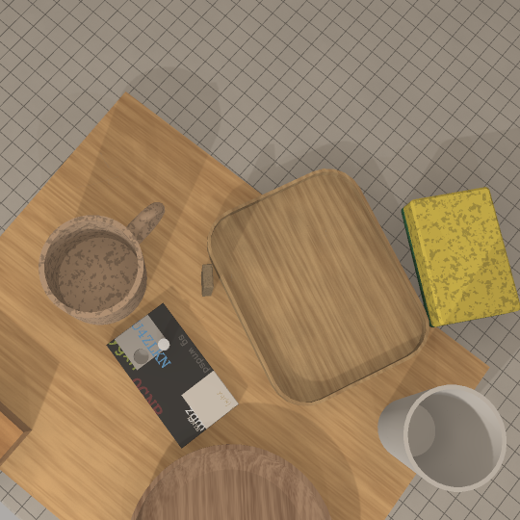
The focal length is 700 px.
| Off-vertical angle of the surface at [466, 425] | 6 deg |
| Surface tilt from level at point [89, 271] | 0 deg |
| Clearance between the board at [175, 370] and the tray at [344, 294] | 1.2 inches |
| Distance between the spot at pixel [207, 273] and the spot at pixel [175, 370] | 3.4 inches |
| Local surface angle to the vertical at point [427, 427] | 90 deg |
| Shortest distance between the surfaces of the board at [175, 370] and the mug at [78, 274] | 0.4 inches |
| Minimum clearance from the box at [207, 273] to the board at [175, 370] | 1.1 inches |
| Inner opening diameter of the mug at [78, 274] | 2.7 inches |
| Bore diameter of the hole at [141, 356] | 0.5 inches |
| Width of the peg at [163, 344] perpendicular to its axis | 0.4 inches |
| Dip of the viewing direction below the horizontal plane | 78 deg |
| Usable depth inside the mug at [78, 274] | 2.2 inches |
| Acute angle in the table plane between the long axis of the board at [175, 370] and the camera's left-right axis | 52 deg |
